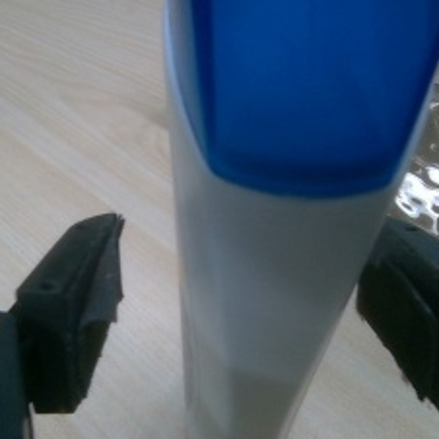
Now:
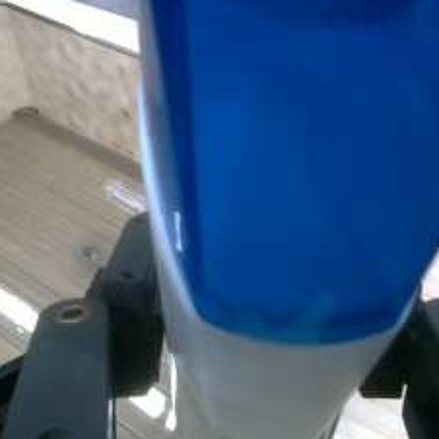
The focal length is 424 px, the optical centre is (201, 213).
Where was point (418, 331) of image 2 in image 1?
on the gripper
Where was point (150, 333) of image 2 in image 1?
on the gripper
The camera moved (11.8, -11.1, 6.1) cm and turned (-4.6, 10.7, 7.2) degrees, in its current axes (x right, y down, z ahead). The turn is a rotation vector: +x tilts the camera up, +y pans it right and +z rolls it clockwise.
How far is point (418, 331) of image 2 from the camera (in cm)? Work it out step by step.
Same point in image 1: it moves with the camera, so can't triangulate
Depth ≈ 7.2 cm
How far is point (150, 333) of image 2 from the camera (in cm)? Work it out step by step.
Same point in image 1: it moves with the camera, so can't triangulate
Depth ≈ 7.5 cm
